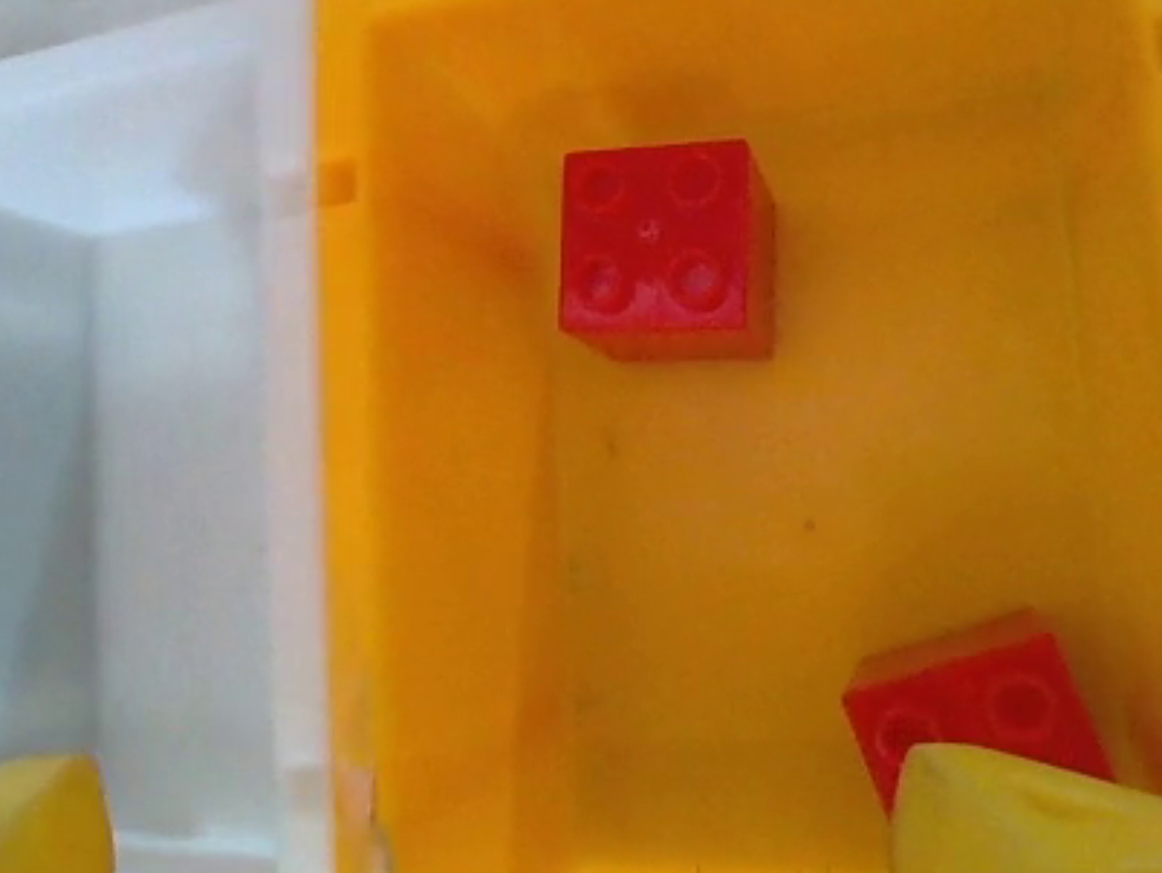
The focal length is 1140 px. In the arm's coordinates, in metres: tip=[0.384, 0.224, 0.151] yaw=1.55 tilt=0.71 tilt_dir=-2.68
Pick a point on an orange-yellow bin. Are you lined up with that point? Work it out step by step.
Orange-yellow bin: pixel (435, 409)
Spot straight below the gripper: (757, 665)
Offset right in the image ~ -0.042 m
Offset up in the image ~ 0.045 m
Image right, in the arm's axes = (cos(yaw), sin(yaw)) = (cos(1.55), sin(1.55)) = (0.021, 1.000)
Image up, in the arm's axes = (-sin(yaw), cos(yaw)) = (-1.000, 0.021)
Move = offset right * image right + offset up * image up = -0.042 * (0.021, 1.000) + 0.045 * (-1.000, 0.021) = (-0.046, -0.041) m
Target = tip + move = (0.384, 0.224) + (-0.046, -0.041) = (0.338, 0.183) m
Distance to move = sqrt((-0.046)**2 + (-0.041)**2) = 0.062 m
Lined up (within 0.02 m)? 0.062 >= 0.02, so no
